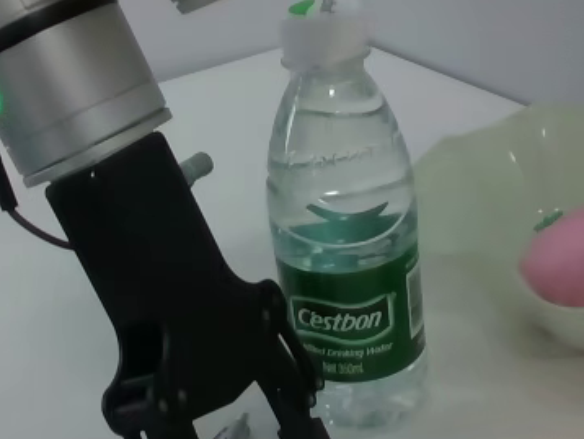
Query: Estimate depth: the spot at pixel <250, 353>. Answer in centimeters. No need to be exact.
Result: 34 cm
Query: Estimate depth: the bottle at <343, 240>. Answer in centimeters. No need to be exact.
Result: 38 cm
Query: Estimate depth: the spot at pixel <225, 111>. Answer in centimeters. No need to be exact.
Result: 82 cm
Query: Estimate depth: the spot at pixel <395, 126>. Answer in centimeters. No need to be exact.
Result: 39 cm
